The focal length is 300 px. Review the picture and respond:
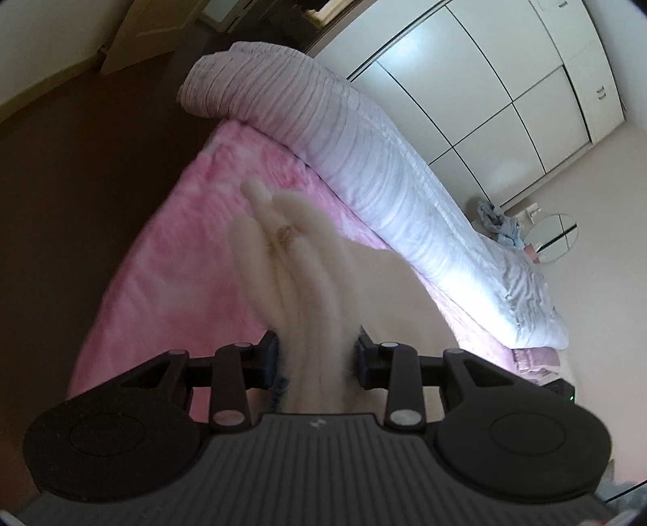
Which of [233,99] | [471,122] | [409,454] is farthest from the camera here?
[471,122]

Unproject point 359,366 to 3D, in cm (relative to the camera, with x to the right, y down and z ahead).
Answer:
(1.6, 3.8, 10.7)

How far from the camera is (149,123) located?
1076 mm

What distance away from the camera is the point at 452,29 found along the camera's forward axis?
4.393ft

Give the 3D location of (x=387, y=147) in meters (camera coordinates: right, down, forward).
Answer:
(0.155, -0.254, 0.619)

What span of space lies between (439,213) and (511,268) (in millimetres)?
926

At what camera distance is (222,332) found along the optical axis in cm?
26.2

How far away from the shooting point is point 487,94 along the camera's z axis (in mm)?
1648

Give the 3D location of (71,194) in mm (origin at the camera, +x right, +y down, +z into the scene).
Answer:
(-775, -216, 701)

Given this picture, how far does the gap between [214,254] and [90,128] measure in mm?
1060

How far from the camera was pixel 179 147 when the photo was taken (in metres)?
1.148

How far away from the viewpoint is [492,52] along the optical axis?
1.413 meters

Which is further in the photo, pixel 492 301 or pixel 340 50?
pixel 340 50

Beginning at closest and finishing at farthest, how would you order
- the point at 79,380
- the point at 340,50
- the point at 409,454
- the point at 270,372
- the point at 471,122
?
the point at 409,454, the point at 270,372, the point at 79,380, the point at 340,50, the point at 471,122

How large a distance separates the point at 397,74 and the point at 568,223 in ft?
5.883

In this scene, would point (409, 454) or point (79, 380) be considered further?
point (79, 380)

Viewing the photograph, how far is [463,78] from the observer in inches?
62.41

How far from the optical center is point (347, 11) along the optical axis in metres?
1.381

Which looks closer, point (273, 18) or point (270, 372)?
point (270, 372)

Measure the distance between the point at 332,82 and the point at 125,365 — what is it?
2.345 feet

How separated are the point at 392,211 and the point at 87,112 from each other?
47.95 inches

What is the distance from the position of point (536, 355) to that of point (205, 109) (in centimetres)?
166.9

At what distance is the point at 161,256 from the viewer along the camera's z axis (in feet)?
0.884
